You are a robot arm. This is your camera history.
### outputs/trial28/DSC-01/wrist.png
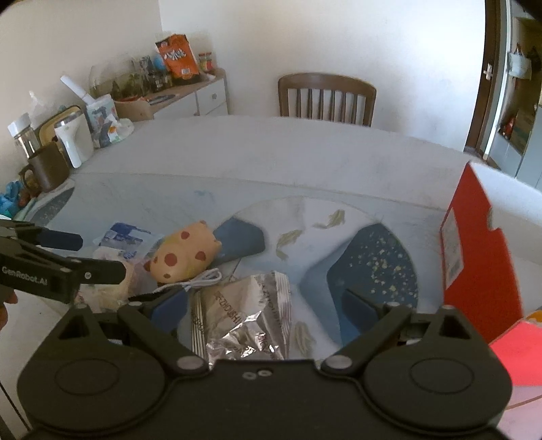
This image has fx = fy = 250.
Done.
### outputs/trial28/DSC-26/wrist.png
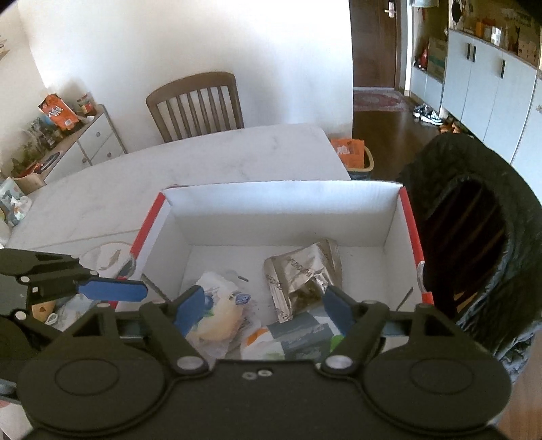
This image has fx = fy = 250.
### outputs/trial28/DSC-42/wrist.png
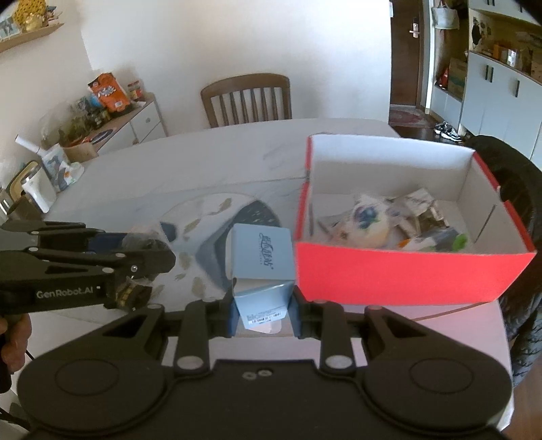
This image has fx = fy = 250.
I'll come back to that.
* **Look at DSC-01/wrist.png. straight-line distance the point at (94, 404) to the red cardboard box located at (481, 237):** 0.265 metres
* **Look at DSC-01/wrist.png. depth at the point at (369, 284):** 0.242 metres
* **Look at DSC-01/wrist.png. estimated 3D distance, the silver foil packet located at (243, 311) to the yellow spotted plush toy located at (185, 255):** 0.083 metres
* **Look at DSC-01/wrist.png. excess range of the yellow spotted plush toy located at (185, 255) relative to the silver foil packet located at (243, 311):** 0.045 metres
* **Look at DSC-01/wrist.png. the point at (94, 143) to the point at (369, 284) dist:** 0.756 metres
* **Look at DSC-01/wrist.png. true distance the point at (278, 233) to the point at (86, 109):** 0.770 metres
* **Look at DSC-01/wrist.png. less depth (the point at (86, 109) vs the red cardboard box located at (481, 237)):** the red cardboard box located at (481, 237)
